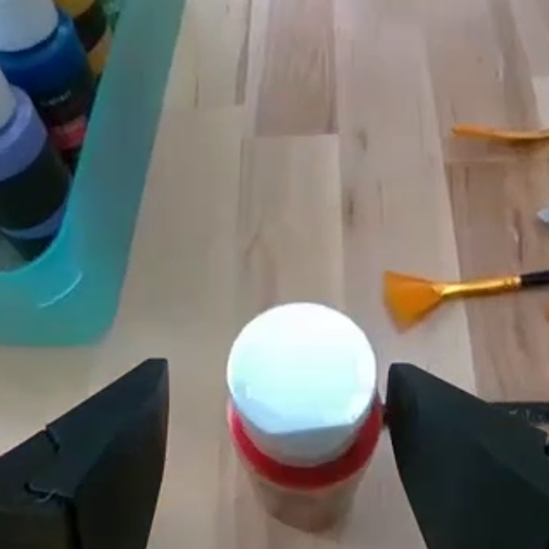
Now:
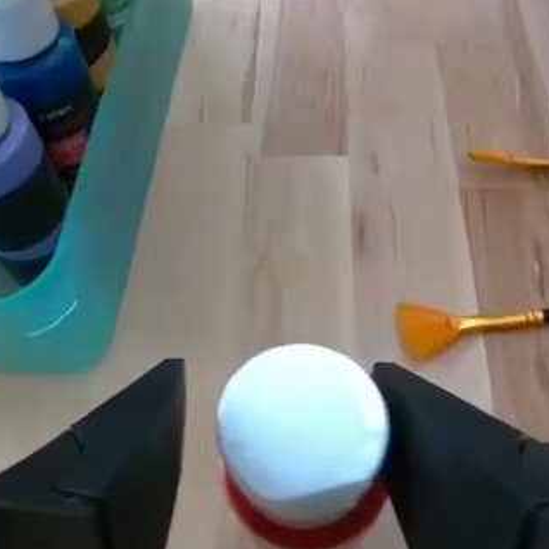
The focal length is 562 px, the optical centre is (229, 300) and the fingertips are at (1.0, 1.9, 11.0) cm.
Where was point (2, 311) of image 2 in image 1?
[12, 284]
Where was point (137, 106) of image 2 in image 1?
[134, 88]
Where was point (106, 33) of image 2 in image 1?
[102, 20]
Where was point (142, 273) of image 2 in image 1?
[143, 250]
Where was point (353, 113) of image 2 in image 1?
[342, 92]
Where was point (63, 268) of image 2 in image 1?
[67, 244]
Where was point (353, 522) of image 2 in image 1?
[344, 463]
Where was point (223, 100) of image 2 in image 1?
[217, 83]
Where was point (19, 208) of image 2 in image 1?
[26, 188]
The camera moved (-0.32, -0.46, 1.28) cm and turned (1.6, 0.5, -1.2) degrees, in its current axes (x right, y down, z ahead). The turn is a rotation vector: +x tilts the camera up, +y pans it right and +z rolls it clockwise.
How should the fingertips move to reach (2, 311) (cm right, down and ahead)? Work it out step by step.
Same point in image 1: (12, 284)
Lens distortion: small
With the camera's turn undone = (12, 284) rotated by (-1.6, -0.5, 1.2) degrees = (7, 295)
Parallax in y = 295 - 311 = -16 px
Pixels from centre = 295 - 300 = -5 px
Depth = (focal length * move down - pixels from centre * move ahead) / parallax = (562 * (-0.46) - (-5) * 1.28) / (-16) = (-258.52 - (-6.4)) / (-16) = -252.12 / (-16) = 15.8 cm
Right of the camera = (x - centre x) * depth / focal length = (2 - 229) * 15.8 / 562 = -6.4 cm
Down from the camera = (y - centre y) * depth / focal length = (311 - 300) * 15.8 / 562 = 0.3 cm
Offset = (right, down, depth) - fingertips = (-6.4, 0.3, 15.8) - (1.0, 1.9, 11.0) = (-7.4, -1.6, 4.8) cm
Is that point where the fingertips would close? no
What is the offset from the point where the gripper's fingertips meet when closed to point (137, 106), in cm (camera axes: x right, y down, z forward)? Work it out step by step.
Same point in image 1: (134, 88)
Lens distortion: small
With the camera's turn undone = (134, 88) rotated by (-1.6, -0.5, 1.2) degrees = (134, 103)
Parallax in x = 134 - 137 = -3 px, too small to triangulate
Depth by eye ≈ 21.3 cm
Right of the camera = (x - centre x) * depth / focal length = (137 - 229) * 21.3 / 562 = -3.5 cm
Down from the camera = (y - centre y) * depth / focal length = (106 - 300) * 21.3 / 562 = -7.4 cm
Offset = (right, down, depth) - fingertips = (-3.5, -7.4, 21.3) - (1.0, 1.9, 11.0) = (-4.5, -9.3, 10.3) cm
Is that point where the fingertips would close? no
